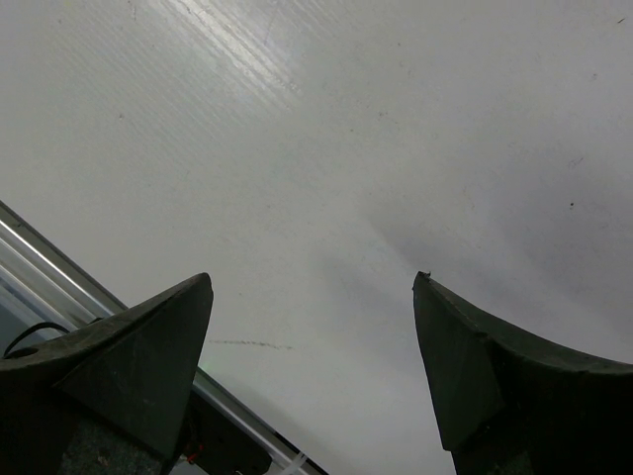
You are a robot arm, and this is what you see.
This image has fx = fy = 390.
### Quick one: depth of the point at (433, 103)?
About 7.6 inches

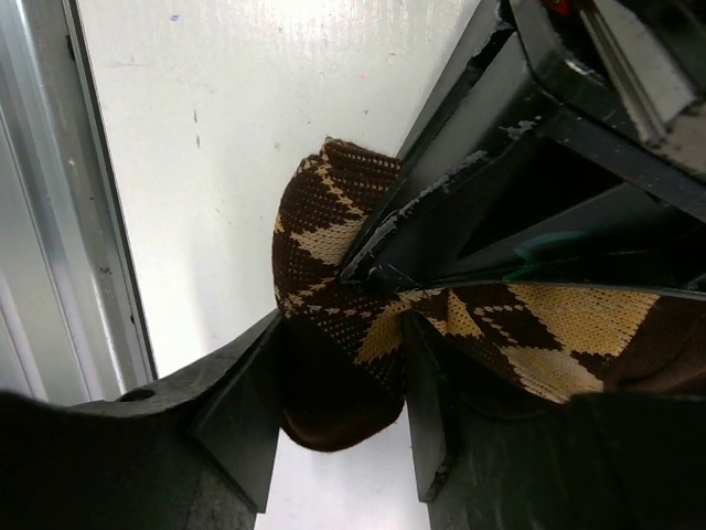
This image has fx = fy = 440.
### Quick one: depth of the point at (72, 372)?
About 7.4 inches

